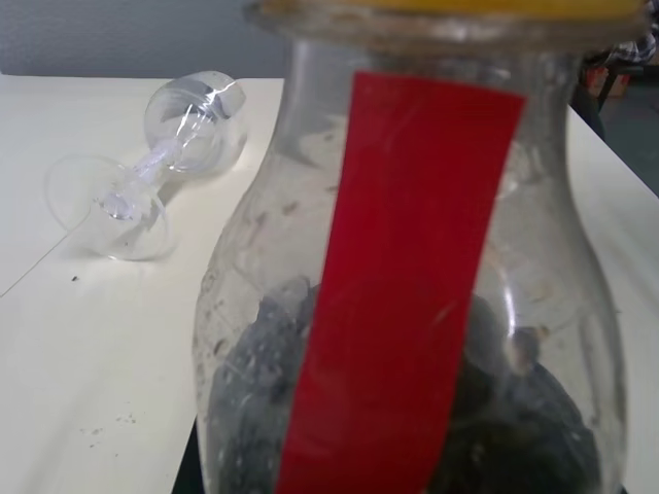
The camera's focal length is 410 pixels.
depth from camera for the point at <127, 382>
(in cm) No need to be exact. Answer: About 19 cm from the camera.
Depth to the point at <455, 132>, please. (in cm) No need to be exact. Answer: Around 10 cm.
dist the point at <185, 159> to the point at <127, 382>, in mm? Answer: They're about 196 mm apart.
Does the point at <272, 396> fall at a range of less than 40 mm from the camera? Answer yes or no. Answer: No
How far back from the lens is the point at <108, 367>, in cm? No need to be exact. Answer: 20 cm or so.
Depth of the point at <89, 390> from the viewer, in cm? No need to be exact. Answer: It's 19 cm away.
